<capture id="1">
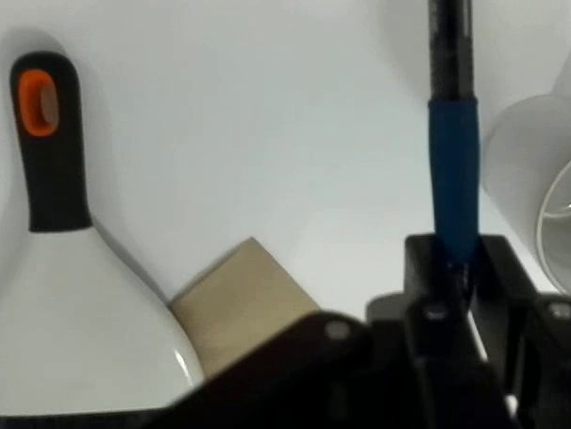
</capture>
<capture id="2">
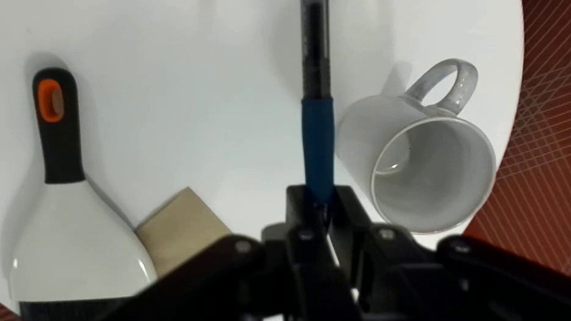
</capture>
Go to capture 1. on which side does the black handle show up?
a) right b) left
b
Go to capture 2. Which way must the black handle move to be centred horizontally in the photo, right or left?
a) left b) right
b
